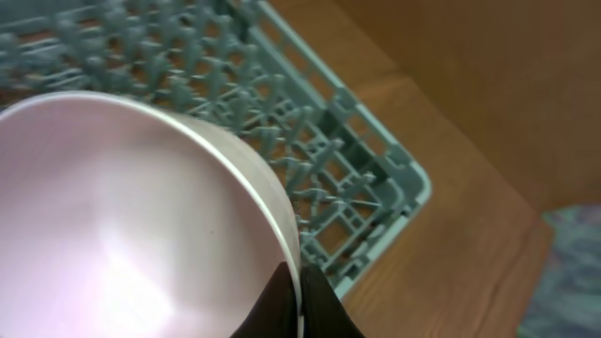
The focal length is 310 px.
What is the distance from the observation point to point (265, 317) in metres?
0.060

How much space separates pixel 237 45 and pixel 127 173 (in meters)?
0.341

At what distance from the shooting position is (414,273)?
409mm

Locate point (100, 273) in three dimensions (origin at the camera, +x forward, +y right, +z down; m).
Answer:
(0.119, -0.078, 0.042)

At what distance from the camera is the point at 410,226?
439 mm

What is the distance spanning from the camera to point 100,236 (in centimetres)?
11.8

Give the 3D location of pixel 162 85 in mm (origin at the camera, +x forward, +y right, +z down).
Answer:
(384, -170, -104)

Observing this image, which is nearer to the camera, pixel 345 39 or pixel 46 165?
pixel 46 165

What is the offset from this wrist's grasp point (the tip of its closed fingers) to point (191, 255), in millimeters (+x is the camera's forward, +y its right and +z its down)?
(27, -43, 0)

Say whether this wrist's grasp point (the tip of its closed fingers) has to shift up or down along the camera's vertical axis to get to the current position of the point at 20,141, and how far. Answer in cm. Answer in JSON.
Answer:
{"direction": "up", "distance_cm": 4.2}

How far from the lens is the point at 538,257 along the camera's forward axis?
0.492 metres

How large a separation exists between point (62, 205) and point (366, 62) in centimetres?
53.9

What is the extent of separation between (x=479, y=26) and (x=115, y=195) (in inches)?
20.60

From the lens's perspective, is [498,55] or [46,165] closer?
[46,165]

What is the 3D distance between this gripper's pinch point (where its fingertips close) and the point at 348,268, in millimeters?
221

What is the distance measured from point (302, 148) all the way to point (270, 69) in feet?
0.372

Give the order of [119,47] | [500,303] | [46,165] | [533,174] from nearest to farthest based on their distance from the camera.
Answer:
[46,165], [119,47], [500,303], [533,174]

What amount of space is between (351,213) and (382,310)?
12.3cm

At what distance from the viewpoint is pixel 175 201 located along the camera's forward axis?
0.116 metres

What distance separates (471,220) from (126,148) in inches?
20.15

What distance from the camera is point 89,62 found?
0.335m

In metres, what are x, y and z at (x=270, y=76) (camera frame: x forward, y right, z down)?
(0.407, -0.036, -0.122)

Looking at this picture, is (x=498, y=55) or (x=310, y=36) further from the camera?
(x=310, y=36)

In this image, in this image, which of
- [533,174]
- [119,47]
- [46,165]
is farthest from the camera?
[533,174]

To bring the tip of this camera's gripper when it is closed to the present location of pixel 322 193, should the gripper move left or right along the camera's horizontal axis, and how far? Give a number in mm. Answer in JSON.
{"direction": "right", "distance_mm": 32}

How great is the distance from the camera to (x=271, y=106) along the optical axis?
0.411 metres

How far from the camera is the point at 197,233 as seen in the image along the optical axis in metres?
0.120
